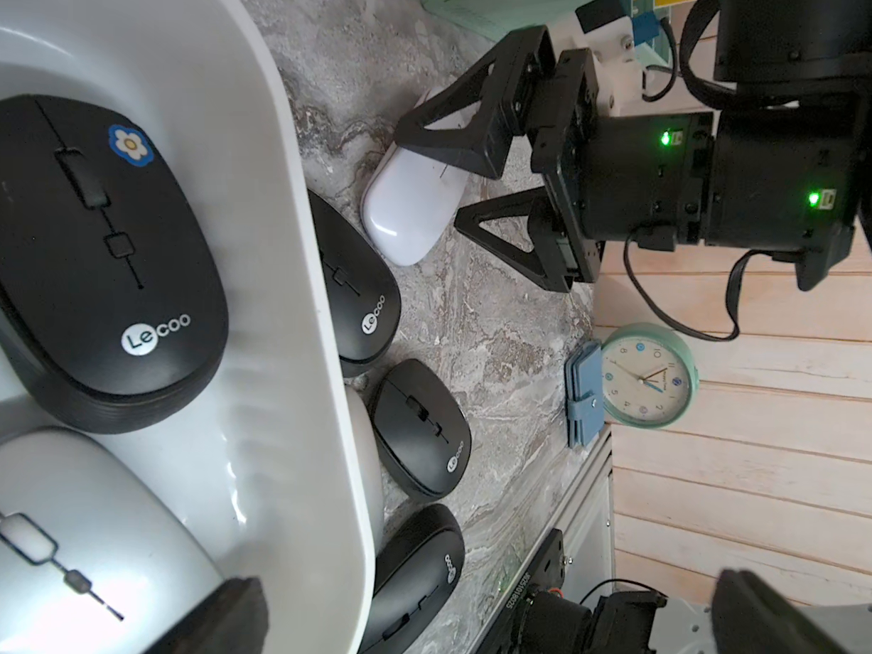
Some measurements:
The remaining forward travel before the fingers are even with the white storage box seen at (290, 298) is 84 mm.
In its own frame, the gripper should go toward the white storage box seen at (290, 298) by 66 mm left and 22 mm up.
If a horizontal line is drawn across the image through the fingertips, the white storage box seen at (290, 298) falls above it.
